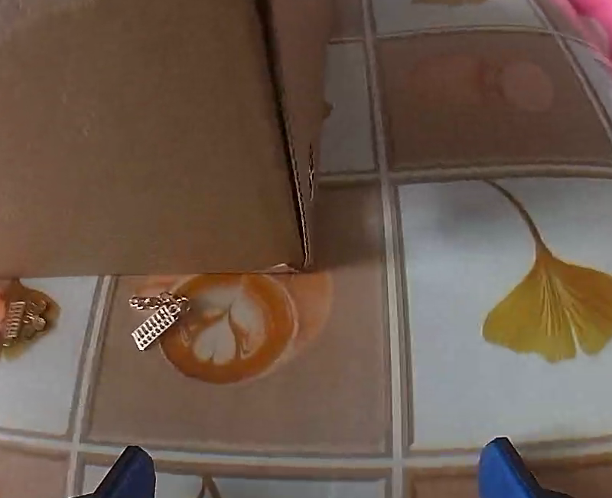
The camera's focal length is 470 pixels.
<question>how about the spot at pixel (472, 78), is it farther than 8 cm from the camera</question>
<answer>Yes.</answer>
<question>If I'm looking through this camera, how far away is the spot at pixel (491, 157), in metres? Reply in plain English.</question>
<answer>In this image, the depth of the spot at pixel (491, 157) is roughly 0.164 m.</answer>
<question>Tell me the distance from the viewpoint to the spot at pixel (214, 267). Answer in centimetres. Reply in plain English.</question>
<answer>In this image, the depth of the spot at pixel (214, 267) is roughly 15.1 cm.</answer>
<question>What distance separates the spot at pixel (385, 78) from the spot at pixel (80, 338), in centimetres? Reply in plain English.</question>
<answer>Straight-line distance, the spot at pixel (385, 78) to the spot at pixel (80, 338): 16.4 cm.</answer>
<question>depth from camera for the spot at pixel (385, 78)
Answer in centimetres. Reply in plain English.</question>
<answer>The spot at pixel (385, 78) sits 20.1 cm from the camera.</answer>
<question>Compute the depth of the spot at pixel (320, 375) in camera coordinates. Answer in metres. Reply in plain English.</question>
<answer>The distance between the lens and the spot at pixel (320, 375) is 0.131 m.</answer>
